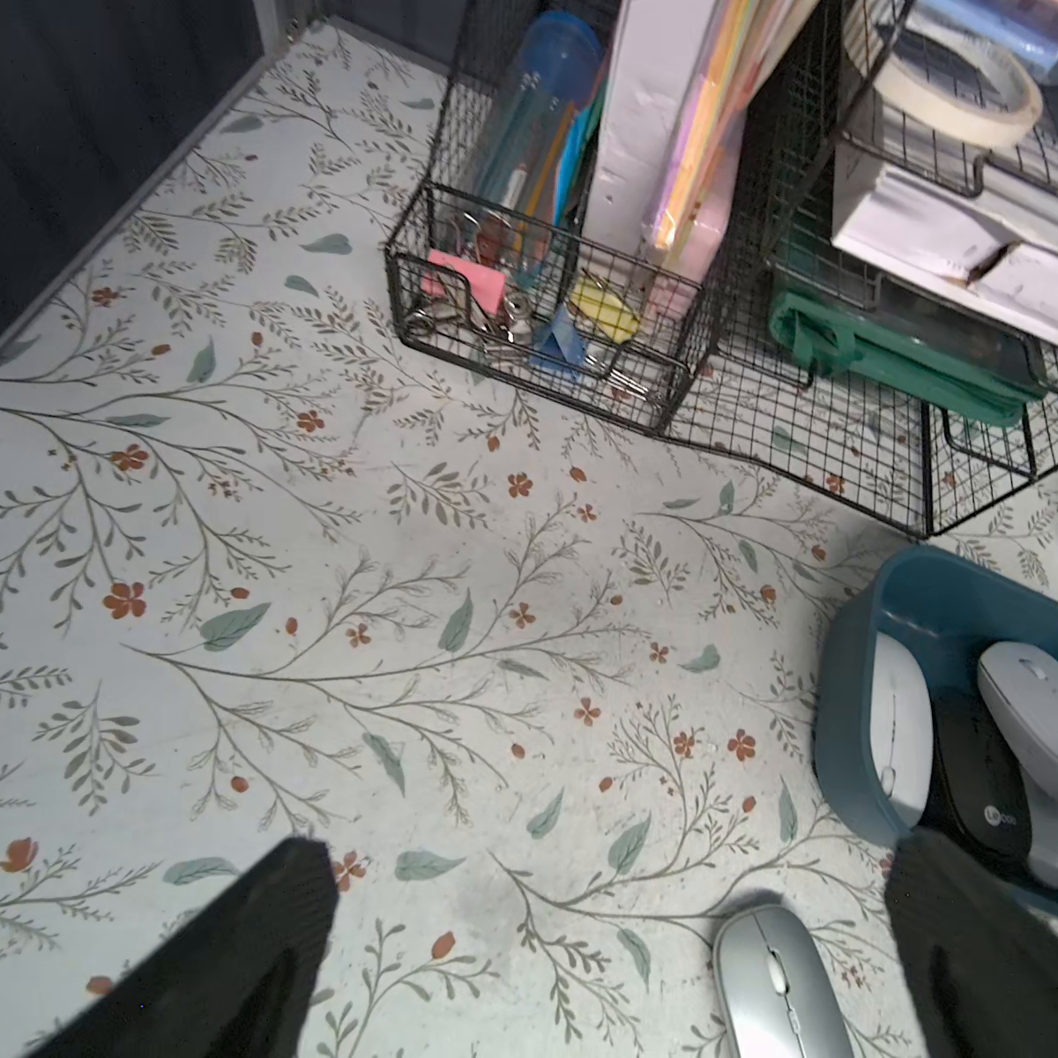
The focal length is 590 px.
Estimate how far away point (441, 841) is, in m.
0.286
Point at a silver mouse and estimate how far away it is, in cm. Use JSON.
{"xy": [771, 975], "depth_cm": 28.2}
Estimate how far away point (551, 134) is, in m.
0.452
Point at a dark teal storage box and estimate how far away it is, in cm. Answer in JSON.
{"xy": [942, 604], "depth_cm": 38.4}
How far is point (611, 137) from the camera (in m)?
0.334
